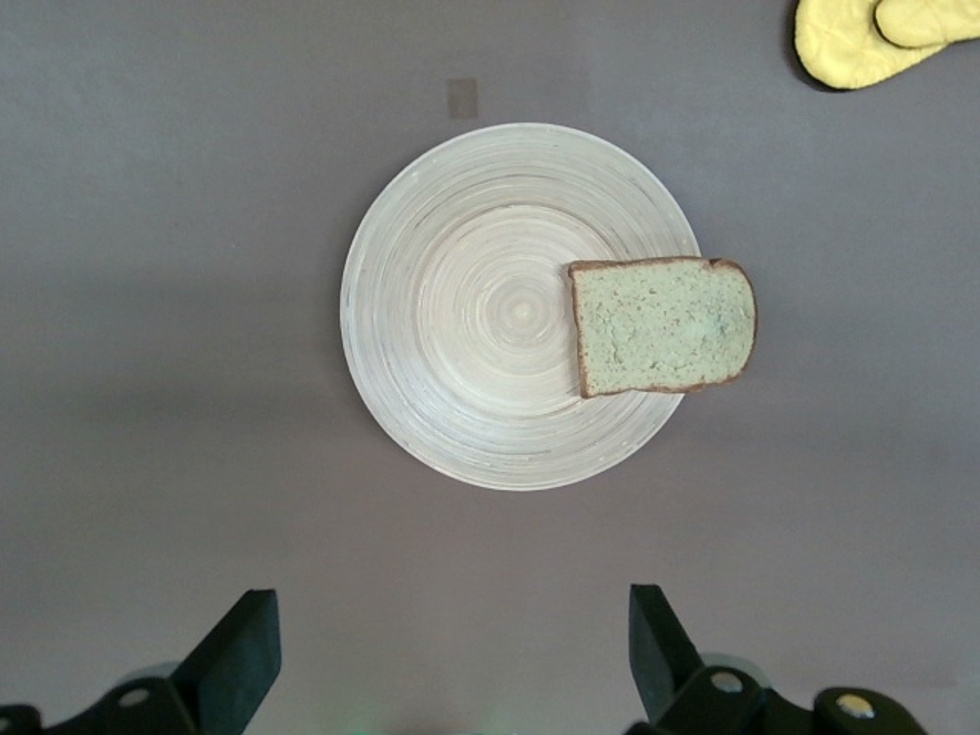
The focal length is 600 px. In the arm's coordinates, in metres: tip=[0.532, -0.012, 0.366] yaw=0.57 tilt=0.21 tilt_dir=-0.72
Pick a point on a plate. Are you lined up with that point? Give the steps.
Plate: at (457, 325)
Going straight down, the gripper lands at: (457, 326)
Gap right in the image ≈ 0.000 m
Gap up in the image ≈ 0.001 m
Image right, in the arm's axes = (cos(yaw), sin(yaw)) = (cos(0.57), sin(0.57)) = (0.842, 0.540)
Image up, in the arm's axes = (-sin(yaw), cos(yaw)) = (-0.540, 0.842)
Move = gap right × image right + gap up × image up = 0.000 × (0.842, 0.540) + 0.001 × (-0.540, 0.842) = (-0.001, 0.001) m
Target = tip + move = (0.532, -0.012) + (-0.001, 0.001) = (0.531, -0.011) m
Distance to move = √((-0.001)² + 0.001²) = 0.001 m
Lined up (within 0.02 m)? 0.001 < 0.02, so yes
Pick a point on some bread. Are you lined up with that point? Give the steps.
Bread: at (665, 325)
Going straight down, the gripper lands at: (457, 326)
Gap right in the image ≈ 0.168 m
Gap up in the image ≈ 0.006 m
Image right, in the arm's axes = (cos(yaw), sin(yaw)) = (cos(0.57), sin(0.57)) = (0.842, 0.540)
Image up, in the arm's axes = (-sin(yaw), cos(yaw)) = (-0.540, 0.842)
Move = gap right × image right + gap up × image up = 0.168 × (0.842, 0.540) + 0.006 × (-0.540, 0.842) = (0.138, 0.096) m
Target = tip + move = (0.532, -0.012) + (0.138, 0.096) = (0.670, 0.084) m
Distance to move = √(0.138² + 0.096²) = 0.168 m
Lined up (within 0.02 m)? 0.168 ≥ 0.02, so no
